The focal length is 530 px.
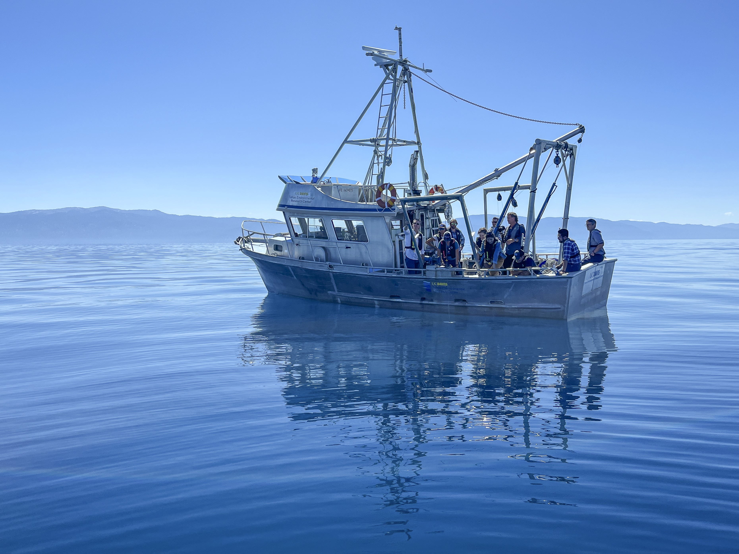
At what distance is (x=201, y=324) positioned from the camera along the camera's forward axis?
16297 mm

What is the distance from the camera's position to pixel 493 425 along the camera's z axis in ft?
23.0

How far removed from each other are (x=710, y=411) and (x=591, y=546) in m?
4.34

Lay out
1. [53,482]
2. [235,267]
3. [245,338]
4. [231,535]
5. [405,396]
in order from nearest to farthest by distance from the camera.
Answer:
[231,535] < [53,482] < [405,396] < [245,338] < [235,267]

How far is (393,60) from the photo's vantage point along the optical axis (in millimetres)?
18391

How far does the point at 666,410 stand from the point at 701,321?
9.67 m

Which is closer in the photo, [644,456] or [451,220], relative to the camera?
[644,456]

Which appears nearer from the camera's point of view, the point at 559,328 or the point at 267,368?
the point at 267,368

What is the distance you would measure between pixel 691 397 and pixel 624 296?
15698mm

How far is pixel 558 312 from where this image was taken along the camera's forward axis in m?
15.0

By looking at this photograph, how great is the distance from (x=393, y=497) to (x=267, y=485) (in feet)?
4.25

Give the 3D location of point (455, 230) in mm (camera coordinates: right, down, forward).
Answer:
(2772, -1504, 16938)

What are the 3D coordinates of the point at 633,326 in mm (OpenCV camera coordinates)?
(7524, 1415, 15047)

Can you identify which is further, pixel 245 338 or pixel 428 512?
pixel 245 338

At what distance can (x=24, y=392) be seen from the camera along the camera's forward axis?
931 cm

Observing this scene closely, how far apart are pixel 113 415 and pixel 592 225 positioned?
12280 mm

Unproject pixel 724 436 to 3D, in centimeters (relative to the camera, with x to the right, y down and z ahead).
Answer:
(429, 193, 638)

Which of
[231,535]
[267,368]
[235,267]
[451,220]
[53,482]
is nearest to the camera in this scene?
[231,535]

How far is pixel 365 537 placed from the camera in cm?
442

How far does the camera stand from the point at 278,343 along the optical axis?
43.2 ft

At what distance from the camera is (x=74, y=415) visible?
7891 mm

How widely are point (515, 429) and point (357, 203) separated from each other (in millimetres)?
11913

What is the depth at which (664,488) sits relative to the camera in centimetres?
508
